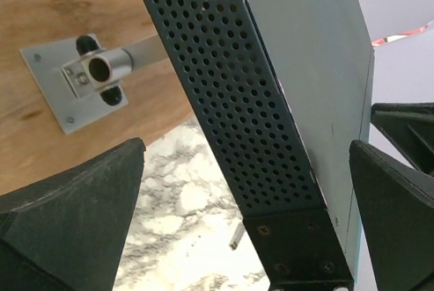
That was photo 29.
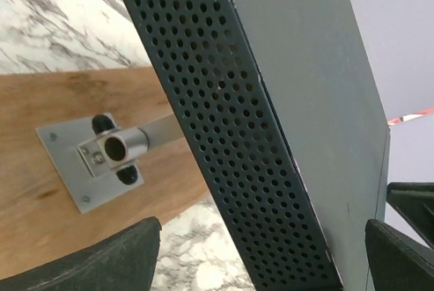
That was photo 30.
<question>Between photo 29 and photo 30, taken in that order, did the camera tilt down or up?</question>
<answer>up</answer>
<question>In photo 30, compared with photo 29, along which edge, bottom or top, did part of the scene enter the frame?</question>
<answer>top</answer>
